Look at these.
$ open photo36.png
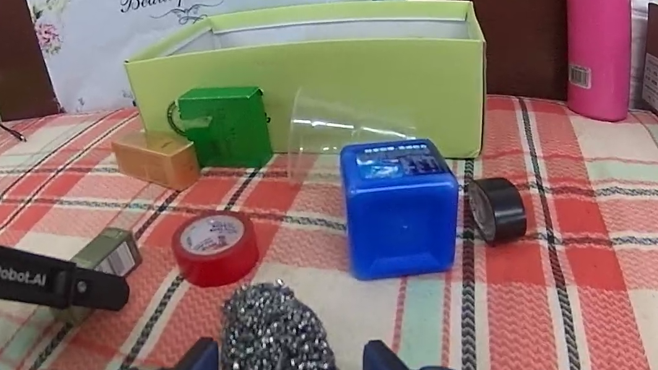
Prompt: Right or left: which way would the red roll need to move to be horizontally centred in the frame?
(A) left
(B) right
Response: B

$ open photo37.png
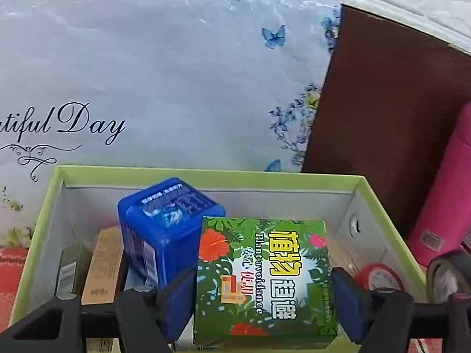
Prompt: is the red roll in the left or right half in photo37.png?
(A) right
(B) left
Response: A

